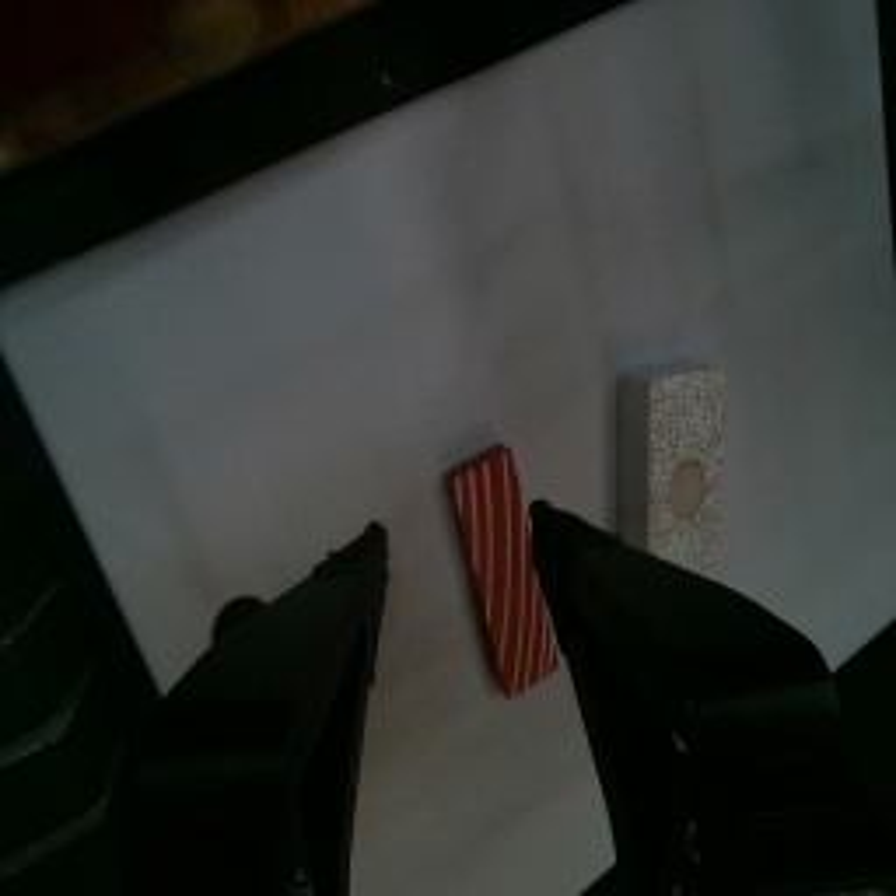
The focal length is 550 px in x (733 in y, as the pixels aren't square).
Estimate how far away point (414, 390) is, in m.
0.205
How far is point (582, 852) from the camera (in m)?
0.260
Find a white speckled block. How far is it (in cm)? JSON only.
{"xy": [670, 418], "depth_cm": 22.1}
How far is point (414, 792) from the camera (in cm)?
23.0
